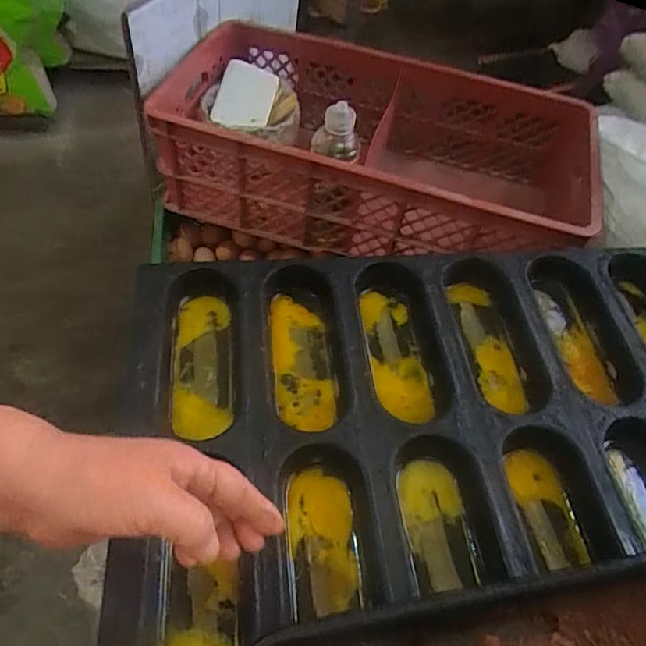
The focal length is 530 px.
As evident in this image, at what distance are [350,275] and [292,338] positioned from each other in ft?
0.29

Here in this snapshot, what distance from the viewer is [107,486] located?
0.25 meters

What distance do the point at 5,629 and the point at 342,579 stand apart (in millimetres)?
964

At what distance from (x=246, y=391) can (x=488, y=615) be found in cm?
25.5

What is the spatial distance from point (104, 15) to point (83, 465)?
161.5 cm

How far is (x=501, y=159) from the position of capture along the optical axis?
1028 mm

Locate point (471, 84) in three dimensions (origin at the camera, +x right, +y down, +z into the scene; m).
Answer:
(0.255, -0.408, 0.904)

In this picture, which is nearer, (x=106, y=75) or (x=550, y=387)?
(x=550, y=387)

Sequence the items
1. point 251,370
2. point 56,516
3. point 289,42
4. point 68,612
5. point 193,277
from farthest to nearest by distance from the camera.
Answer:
point 68,612 → point 289,42 → point 193,277 → point 251,370 → point 56,516

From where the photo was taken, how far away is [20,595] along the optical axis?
1.03m

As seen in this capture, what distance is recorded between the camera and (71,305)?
140.9cm

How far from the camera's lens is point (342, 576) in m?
0.41

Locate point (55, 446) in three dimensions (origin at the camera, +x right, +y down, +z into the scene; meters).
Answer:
(-0.132, 0.061, 0.261)

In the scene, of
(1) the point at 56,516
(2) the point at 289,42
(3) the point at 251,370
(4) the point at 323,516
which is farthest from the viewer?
(2) the point at 289,42

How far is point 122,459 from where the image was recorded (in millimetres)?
268

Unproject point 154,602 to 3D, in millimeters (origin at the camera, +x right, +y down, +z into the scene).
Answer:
(-122, 203, 382)

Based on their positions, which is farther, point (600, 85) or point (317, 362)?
point (600, 85)

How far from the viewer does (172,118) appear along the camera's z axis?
785 millimetres

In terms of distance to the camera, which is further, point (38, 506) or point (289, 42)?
point (289, 42)

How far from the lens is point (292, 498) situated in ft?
1.46

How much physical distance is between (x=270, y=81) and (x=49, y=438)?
3.069 feet

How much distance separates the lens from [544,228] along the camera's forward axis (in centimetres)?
71.3

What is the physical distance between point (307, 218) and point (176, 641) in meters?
0.61
